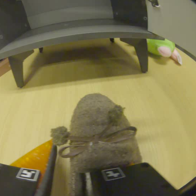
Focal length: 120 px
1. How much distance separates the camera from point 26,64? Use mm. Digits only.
325
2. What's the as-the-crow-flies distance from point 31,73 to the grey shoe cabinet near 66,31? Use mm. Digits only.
186
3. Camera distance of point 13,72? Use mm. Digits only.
213
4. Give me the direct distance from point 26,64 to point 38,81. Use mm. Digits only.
139
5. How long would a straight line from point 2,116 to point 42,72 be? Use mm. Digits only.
177
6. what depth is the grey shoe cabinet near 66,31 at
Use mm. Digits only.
177
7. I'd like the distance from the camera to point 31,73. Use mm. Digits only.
288
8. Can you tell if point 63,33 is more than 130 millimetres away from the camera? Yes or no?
Yes.
